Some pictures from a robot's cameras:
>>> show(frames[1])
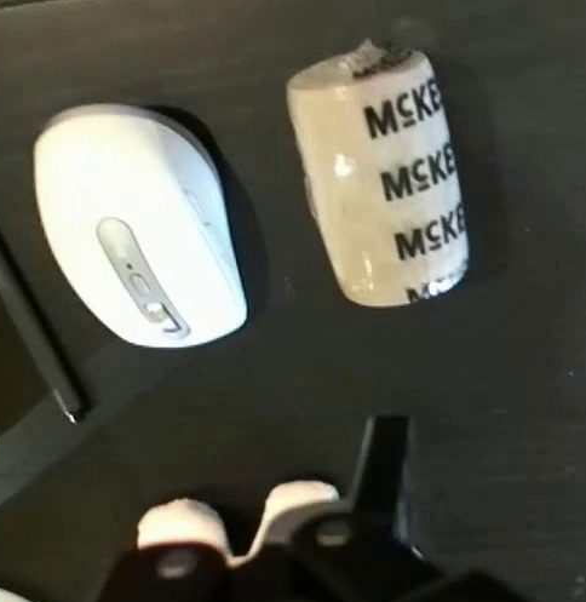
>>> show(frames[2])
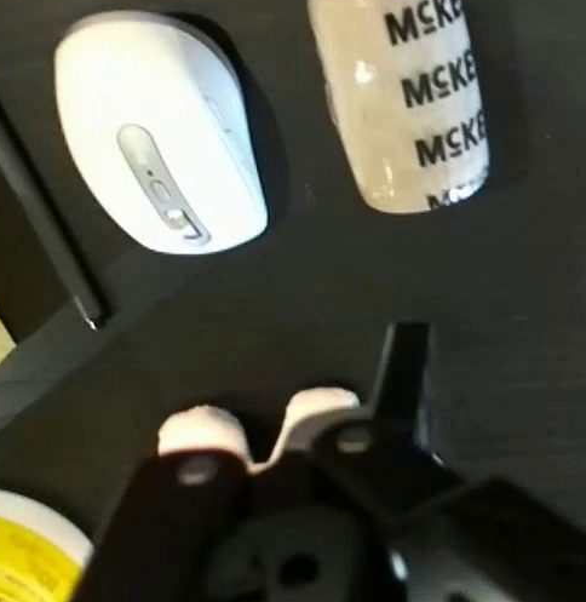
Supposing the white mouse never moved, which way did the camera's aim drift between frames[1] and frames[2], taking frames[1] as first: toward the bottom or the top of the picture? The bottom
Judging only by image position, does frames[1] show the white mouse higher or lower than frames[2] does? Lower
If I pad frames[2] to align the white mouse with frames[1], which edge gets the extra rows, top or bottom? Top
